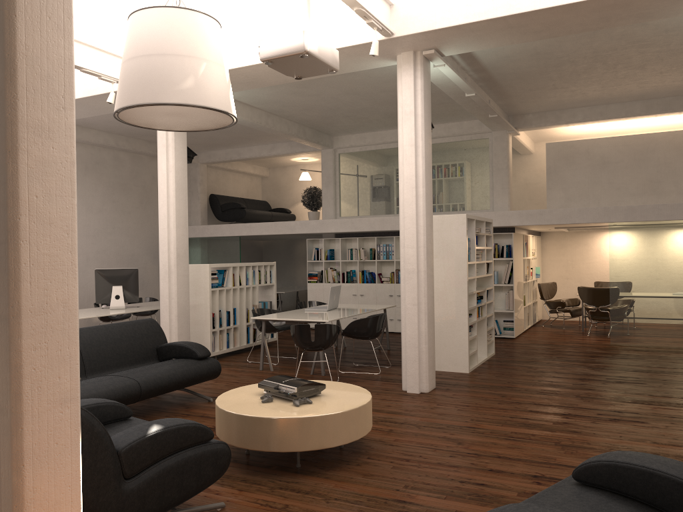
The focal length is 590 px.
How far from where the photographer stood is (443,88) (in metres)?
10.6

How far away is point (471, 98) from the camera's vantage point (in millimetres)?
11314

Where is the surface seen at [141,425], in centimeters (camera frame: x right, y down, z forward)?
(-147, 125, 436)

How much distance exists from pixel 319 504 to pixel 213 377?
3908mm

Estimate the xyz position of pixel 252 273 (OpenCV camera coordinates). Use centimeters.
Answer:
(-193, 37, 1283)

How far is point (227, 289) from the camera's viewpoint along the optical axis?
471 inches

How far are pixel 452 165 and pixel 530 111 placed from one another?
7.55ft

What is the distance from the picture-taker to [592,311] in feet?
46.3

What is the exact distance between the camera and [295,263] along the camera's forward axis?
851 inches

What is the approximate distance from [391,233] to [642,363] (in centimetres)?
700

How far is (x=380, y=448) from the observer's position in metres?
6.22

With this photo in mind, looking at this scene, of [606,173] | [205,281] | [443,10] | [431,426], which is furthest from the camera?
[606,173]

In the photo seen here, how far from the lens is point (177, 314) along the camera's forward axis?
35.5 ft

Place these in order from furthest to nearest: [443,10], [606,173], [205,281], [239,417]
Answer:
[606,173] → [205,281] → [443,10] → [239,417]

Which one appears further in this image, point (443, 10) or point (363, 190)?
point (363, 190)

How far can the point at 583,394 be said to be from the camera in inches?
331

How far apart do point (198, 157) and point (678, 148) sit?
13.2 metres

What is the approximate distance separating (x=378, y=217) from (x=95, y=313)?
6.92 m

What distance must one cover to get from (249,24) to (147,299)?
8.19 m

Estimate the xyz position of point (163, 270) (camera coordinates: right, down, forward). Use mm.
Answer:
(-3259, 262, 10805)

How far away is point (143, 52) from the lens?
6290 millimetres

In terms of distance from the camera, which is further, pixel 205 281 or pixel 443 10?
pixel 205 281
